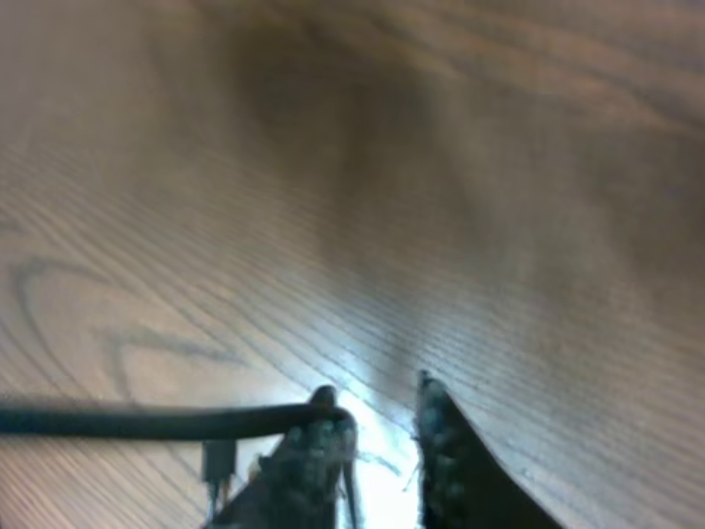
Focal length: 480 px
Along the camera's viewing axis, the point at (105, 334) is 0.311 m out.
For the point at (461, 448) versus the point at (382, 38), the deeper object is the point at (382, 38).
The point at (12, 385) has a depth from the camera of 0.345 m.
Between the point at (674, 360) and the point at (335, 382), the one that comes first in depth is the point at (674, 360).
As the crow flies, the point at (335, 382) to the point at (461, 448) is 0.176 m.
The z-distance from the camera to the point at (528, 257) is 0.210 m.
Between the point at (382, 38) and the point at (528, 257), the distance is 0.136 m.
